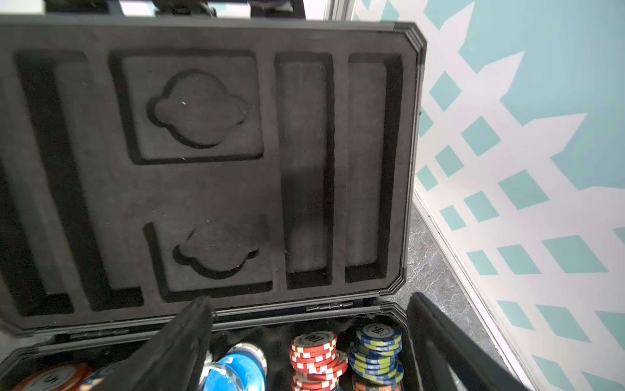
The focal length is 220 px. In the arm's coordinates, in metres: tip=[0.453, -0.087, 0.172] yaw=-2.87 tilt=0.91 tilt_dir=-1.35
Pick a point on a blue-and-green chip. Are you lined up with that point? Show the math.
Blue-and-green chip: at (379, 330)
Where the gripper would land if it went straight down: (300, 307)
Gap right in the image ~ 0.075 m
Gap up in the image ~ -0.019 m
Image right, in the arm's axes = (cos(yaw), sin(yaw)) = (cos(-2.87), sin(-2.87)) = (-0.963, -0.268)
Image up, in the arm's axes = (-sin(yaw), cos(yaw)) = (0.268, -0.963)
Move = gap right * image right + gap up * image up = 0.075 * (-0.963, -0.268) + (-0.019) * (0.268, -0.963) = (-0.077, -0.002) m
New position = tip + move = (0.453, -0.087) + (-0.077, -0.002) = (0.376, -0.089) m
Distance to move = sqrt((-0.077)**2 + (-0.002)**2) = 0.077 m
Lined up (within 0.02 m)? 0.077 >= 0.02, so no
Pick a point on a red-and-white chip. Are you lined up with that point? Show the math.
Red-and-white chip: at (312, 338)
Where the gripper would land if it went straight down: (300, 307)
Gap right in the image ~ 0.012 m
Gap up in the image ~ -0.023 m
Image right, in the arm's axes = (cos(yaw), sin(yaw)) = (cos(-2.87), sin(-2.87)) = (-0.963, -0.268)
Image up, in the arm's axes = (-sin(yaw), cos(yaw)) = (0.268, -0.963)
Move = gap right * image right + gap up * image up = 0.012 * (-0.963, -0.268) + (-0.023) * (0.268, -0.963) = (-0.018, 0.019) m
New position = tip + move = (0.453, -0.087) + (-0.018, 0.019) = (0.435, -0.068) m
Distance to move = sqrt((-0.018)**2 + 0.019**2) = 0.026 m
Lined up (within 0.02 m)? 0.026 >= 0.02, so no
